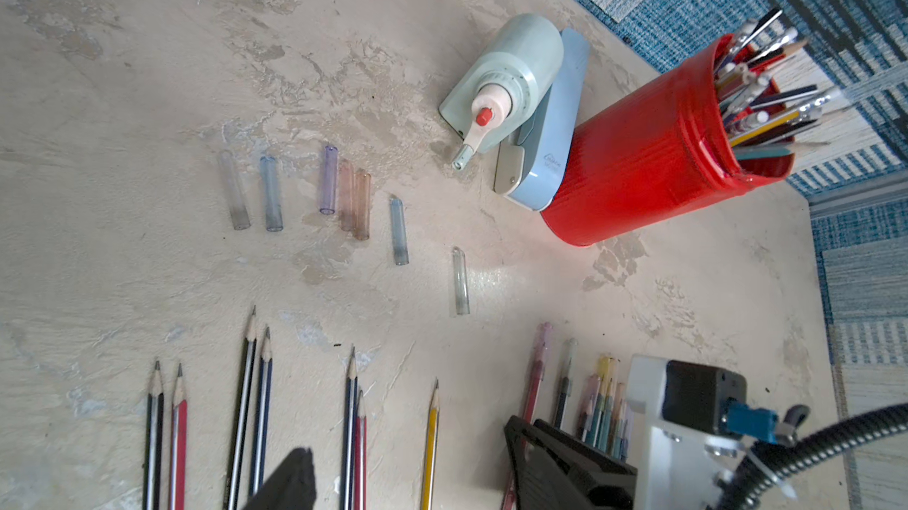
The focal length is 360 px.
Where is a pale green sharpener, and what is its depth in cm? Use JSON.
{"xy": [520, 60], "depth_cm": 25.0}
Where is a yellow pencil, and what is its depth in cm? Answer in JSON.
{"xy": [433, 412], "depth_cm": 25.2}
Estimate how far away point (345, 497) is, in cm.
21.7
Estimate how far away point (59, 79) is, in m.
0.20
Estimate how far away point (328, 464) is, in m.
0.22
